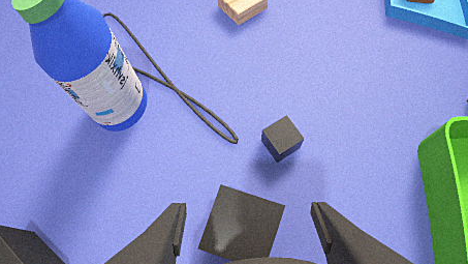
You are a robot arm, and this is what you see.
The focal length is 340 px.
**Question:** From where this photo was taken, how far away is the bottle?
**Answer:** 18.5 centimeters

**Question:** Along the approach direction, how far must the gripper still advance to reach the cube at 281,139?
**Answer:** 10.4 centimeters

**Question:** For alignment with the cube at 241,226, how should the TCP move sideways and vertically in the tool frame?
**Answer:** left by 0.2 centimeters / down by 4.3 centimeters

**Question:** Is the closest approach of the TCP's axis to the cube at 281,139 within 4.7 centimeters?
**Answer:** yep

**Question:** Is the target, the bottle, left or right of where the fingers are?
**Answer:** left

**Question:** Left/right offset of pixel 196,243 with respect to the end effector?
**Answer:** left by 3.6 centimeters

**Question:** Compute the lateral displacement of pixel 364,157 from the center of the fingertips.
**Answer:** right by 10.5 centimeters

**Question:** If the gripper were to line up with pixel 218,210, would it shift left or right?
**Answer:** left

